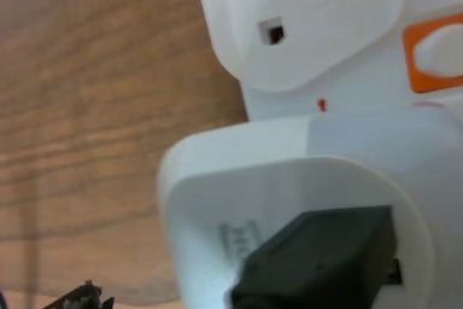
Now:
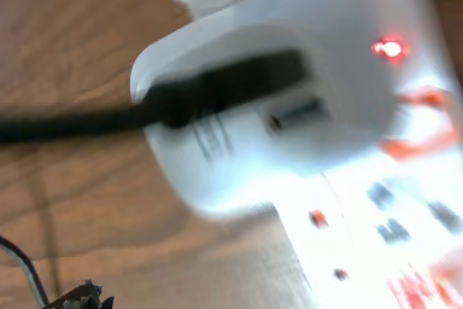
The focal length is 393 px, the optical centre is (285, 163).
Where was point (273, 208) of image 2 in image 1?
hidden
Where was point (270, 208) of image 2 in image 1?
hidden
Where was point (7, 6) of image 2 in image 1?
[37, 23]
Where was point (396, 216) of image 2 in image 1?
out of view
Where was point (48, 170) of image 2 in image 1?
[45, 202]
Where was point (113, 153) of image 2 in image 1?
[120, 201]
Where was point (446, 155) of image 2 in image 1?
out of view
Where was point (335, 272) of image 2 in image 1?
out of view
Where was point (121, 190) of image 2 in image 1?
[120, 241]
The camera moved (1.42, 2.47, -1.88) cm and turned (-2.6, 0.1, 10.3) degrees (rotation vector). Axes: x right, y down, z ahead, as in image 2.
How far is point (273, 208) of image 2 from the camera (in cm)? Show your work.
Match in image 1: hidden, so can't triangulate
Depth by eye ≈ 16.5 cm
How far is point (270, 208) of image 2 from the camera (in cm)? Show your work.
Match in image 1: hidden, so can't triangulate
Depth by eye ≈ 16.5 cm
